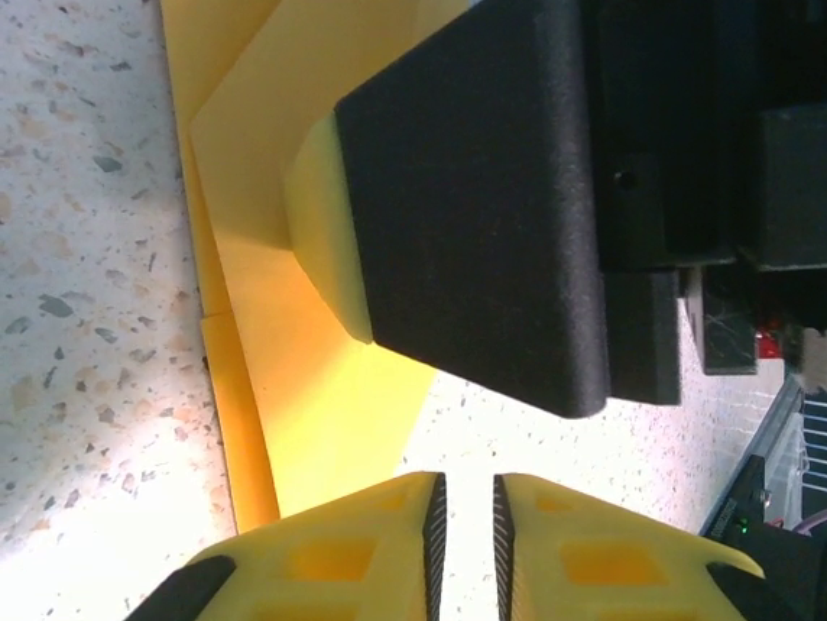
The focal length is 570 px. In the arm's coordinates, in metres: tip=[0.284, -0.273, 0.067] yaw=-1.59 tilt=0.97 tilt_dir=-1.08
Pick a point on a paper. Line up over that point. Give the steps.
Paper: pixel (289, 307)
Going straight down, the gripper lands at: (278, 431)
Error right in the picture ~ 0.002 m
Error up in the picture ~ 0.028 m
Picture right, in the arm's axes = (cos(yaw), sin(yaw)) = (cos(-1.59), sin(-1.59)) = (-0.019, -1.000)
Picture up, in the arm's axes = (-sin(yaw), cos(yaw)) = (1.000, -0.019)
Move = error right * picture right + error up * picture up = 0.002 * (-0.019, -1.000) + 0.028 * (1.000, -0.019) = (0.028, -0.003) m
Goal = tip + move = (0.284, -0.273) + (0.028, -0.003) = (0.312, -0.276) m
Distance to move = sqrt(0.028**2 + (-0.003)**2) = 0.028 m
Lined up to begin with (within 0.02 m)? 0.028 >= 0.02, so no
